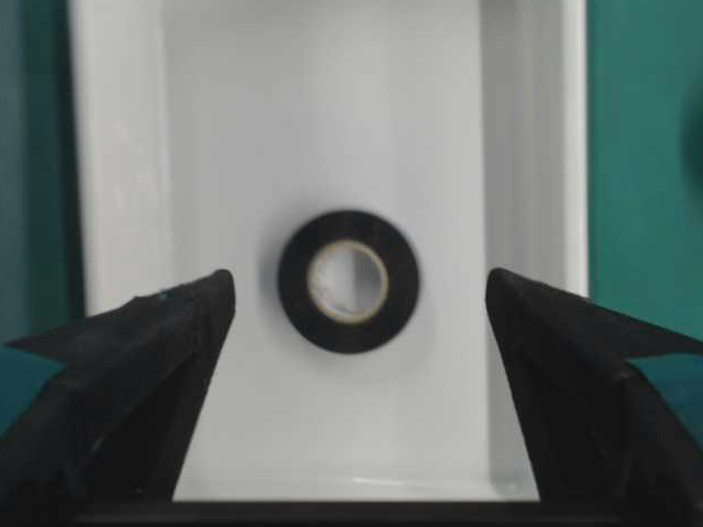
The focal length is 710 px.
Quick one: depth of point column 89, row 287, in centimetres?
31.9

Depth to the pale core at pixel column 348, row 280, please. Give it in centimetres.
33.9

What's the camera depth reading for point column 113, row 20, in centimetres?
32.4

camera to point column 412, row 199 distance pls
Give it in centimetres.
33.3

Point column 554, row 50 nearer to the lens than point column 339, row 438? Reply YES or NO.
YES

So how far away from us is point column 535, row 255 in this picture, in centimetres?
31.9

